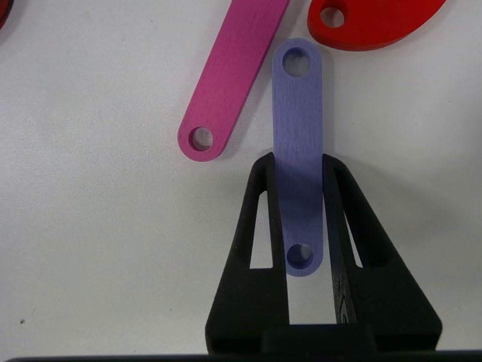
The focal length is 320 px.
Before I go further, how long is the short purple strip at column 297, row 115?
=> 8.6 cm
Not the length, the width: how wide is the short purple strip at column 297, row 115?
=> 1.7 cm
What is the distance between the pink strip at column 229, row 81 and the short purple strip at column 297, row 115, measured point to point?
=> 2.8 cm
